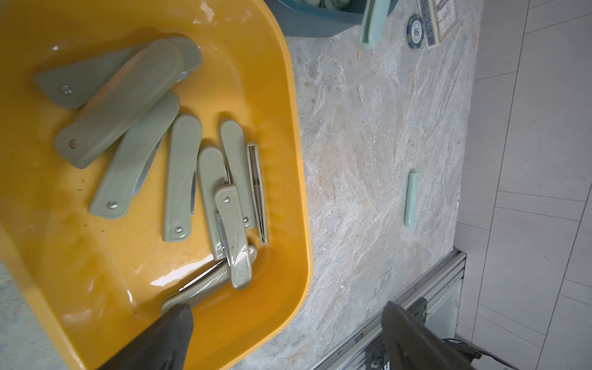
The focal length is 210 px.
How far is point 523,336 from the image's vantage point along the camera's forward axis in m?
0.51

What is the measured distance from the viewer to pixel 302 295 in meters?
0.19

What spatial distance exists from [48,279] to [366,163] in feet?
1.03

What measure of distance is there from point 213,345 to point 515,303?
722 millimetres

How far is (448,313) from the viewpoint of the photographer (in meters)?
0.57

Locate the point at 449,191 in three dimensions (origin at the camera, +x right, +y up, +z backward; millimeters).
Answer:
(359, 5, -461)

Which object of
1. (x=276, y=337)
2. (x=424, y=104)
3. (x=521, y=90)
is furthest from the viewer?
(x=521, y=90)

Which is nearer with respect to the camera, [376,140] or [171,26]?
[171,26]

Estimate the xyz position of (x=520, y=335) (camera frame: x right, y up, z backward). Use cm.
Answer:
(57.9, -32.7, -51.3)

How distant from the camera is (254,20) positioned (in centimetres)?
13.4

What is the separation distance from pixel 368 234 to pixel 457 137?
0.30 metres

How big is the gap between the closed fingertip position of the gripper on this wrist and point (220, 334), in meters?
0.12

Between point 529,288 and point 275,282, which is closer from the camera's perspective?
point 275,282

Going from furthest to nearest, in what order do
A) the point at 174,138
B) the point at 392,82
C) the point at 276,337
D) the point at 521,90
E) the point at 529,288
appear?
1. the point at 529,288
2. the point at 521,90
3. the point at 392,82
4. the point at 276,337
5. the point at 174,138

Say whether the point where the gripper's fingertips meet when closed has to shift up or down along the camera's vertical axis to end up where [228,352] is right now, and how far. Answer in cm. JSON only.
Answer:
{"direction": "down", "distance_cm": 6.8}

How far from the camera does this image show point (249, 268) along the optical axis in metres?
0.21

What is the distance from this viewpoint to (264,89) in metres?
0.17

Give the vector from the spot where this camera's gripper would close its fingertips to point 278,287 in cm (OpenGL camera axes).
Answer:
(-1.0, -3.6, -10.9)

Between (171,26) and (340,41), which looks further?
(340,41)

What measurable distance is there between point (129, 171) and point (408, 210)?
0.40m

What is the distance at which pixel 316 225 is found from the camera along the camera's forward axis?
10.64 inches

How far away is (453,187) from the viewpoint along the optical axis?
1.531ft

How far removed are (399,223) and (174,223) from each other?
35.8 centimetres

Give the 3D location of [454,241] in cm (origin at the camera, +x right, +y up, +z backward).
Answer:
(47.2, -12.5, -58.5)

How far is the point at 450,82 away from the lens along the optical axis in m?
0.38

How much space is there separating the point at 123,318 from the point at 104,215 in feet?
0.26

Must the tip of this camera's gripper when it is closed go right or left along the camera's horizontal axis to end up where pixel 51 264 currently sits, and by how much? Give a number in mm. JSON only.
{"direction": "left", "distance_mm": 129}
